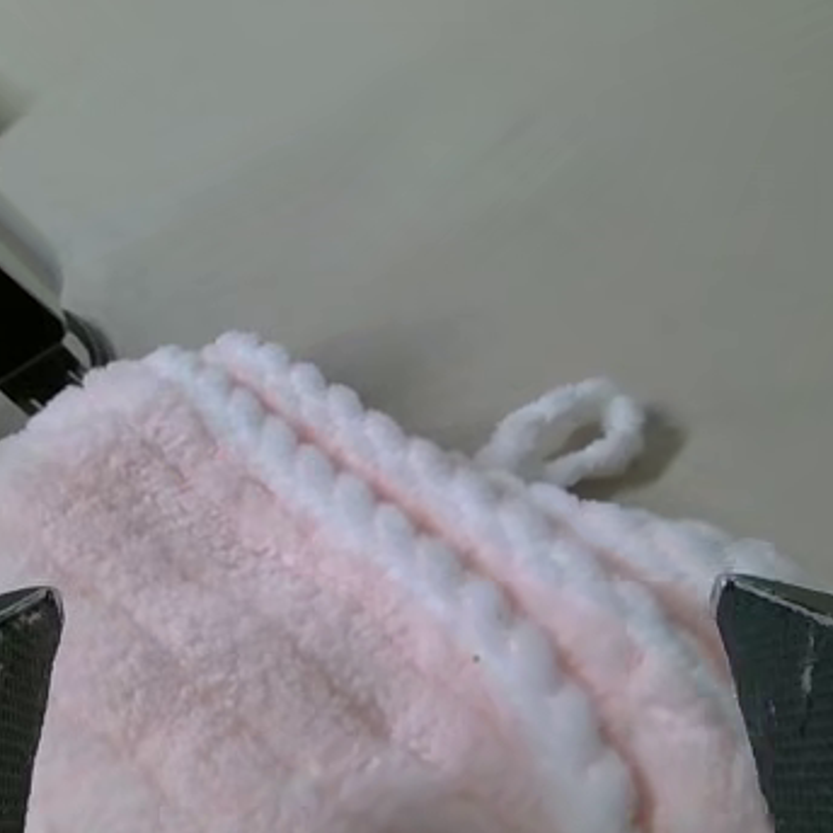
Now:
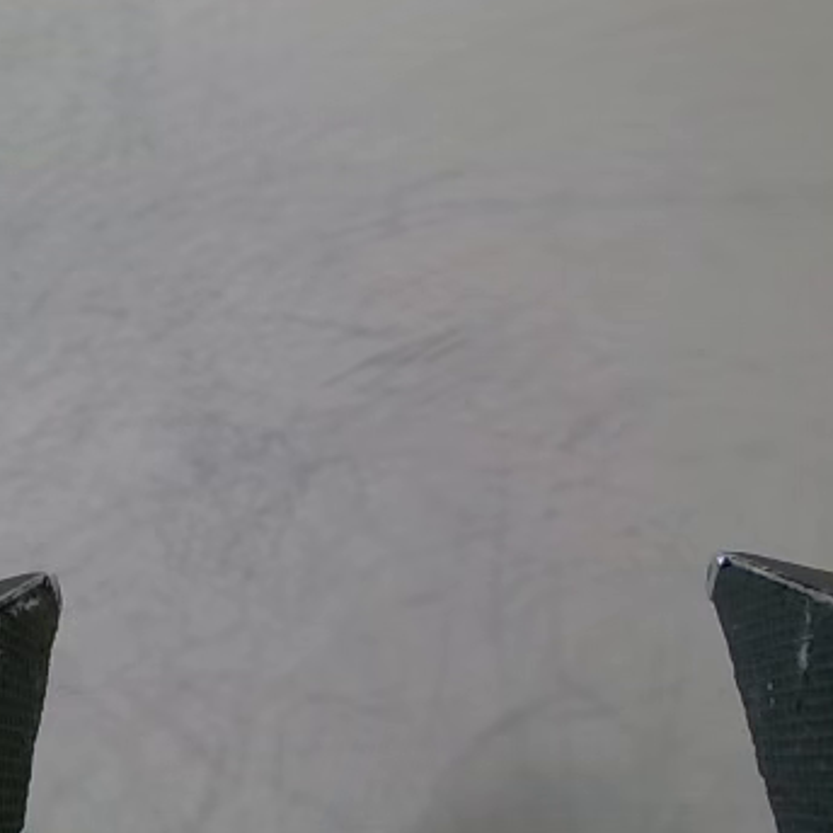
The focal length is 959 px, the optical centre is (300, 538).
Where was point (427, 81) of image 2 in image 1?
[411, 303]
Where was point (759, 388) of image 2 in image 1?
hidden
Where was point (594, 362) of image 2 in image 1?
hidden
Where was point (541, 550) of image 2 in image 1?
hidden
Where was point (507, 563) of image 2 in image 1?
hidden
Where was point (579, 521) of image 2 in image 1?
hidden
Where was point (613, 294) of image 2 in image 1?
hidden
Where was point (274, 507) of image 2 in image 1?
hidden
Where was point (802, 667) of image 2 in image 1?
on the gripper
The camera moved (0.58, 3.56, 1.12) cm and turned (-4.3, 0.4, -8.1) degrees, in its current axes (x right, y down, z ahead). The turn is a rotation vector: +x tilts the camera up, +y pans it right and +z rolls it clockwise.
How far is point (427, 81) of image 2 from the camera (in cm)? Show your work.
Match in image 1: (411, 303)
Lens distortion: small
Without the rotation = (411, 303) rotated by (4.3, -0.4, 8.1) degrees = (444, 244)
Parallax in y = 244 - 81 = 163 px
Pixels from centre = 244 - 538 = -294 px
Depth = (focal length * move down - pixels from centre * move ahead) / parallax = (959 * 3.56 - (-294) * 1.12) / 163 = (3414.04 - (-329.28)) / 163 = 3743.32 / 163 = 23.0 cm
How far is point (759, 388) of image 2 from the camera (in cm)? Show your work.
Match in image 1: hidden, so can't triangulate
Depth ~ 14.4 cm
